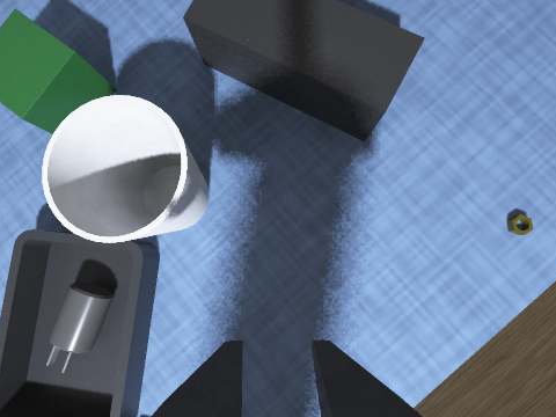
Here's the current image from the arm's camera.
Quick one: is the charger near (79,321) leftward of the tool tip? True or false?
True.
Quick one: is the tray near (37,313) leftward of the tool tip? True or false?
True.
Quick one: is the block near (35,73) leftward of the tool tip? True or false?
True.
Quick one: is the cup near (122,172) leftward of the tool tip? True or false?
True.
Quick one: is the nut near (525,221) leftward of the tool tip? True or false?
False.
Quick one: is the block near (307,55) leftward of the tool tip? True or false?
False.
